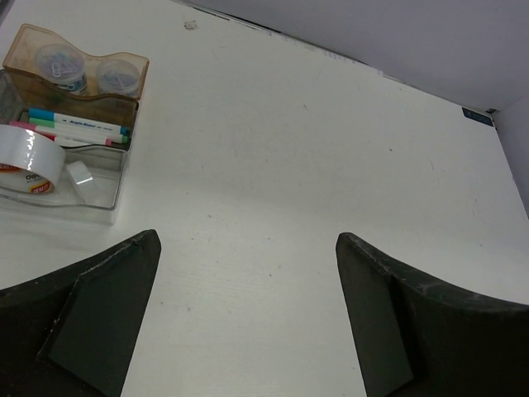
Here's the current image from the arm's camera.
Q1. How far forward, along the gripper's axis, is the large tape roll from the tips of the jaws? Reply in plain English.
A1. 0.165 m from the fingertips.

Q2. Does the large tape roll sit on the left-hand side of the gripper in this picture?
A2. yep

